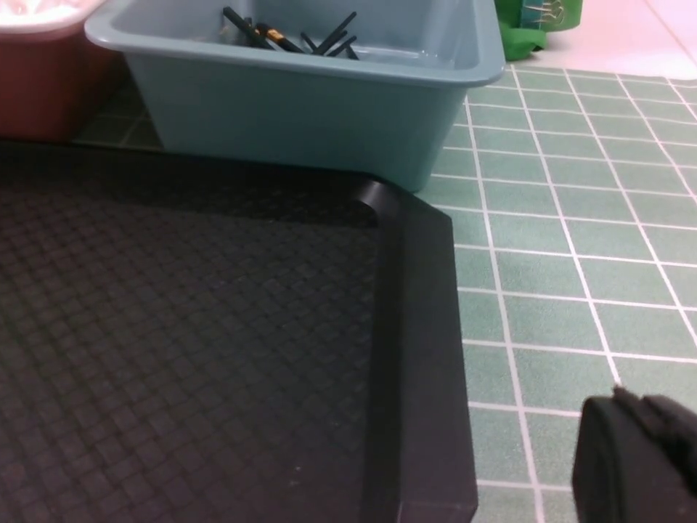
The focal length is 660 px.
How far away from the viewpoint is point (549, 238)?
40.5 cm

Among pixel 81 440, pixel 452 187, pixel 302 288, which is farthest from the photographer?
pixel 452 187

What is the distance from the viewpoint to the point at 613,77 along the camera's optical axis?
2.040 ft

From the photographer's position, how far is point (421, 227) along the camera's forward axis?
359mm

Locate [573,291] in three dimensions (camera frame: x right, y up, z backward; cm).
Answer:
(12.6, -1.7, -36.4)

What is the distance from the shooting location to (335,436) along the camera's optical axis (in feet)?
0.896

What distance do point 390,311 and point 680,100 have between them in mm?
419

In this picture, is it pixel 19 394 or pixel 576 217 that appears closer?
pixel 19 394

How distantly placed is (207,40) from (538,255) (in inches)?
12.92

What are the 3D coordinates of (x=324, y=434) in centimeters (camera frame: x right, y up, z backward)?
(-1.0, -7.2, -27.4)

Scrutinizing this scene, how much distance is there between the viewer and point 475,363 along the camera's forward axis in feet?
1.044

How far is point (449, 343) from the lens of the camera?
29.0 centimetres

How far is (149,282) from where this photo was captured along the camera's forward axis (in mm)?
348

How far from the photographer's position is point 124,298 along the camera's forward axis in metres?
0.338

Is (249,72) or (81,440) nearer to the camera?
(81,440)

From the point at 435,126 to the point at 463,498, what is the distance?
9.15 inches

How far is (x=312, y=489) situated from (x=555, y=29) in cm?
57.6

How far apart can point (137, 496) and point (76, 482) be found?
0.080 ft

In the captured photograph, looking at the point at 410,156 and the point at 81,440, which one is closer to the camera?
the point at 81,440

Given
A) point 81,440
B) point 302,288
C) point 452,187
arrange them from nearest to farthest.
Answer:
1. point 81,440
2. point 302,288
3. point 452,187

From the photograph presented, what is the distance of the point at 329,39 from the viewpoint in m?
0.591

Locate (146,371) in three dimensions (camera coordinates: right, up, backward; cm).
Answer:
(-9.0, -4.9, -29.9)
